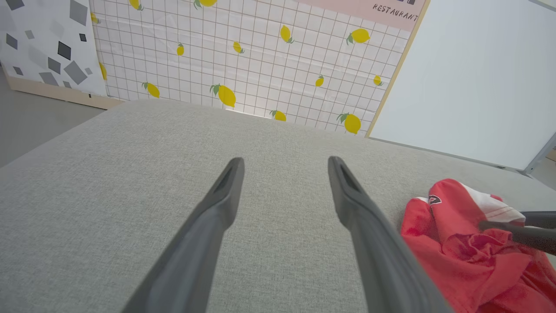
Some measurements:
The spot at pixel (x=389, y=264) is 14 centimeters above the work surface.
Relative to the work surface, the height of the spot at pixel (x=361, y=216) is 14 centimeters.
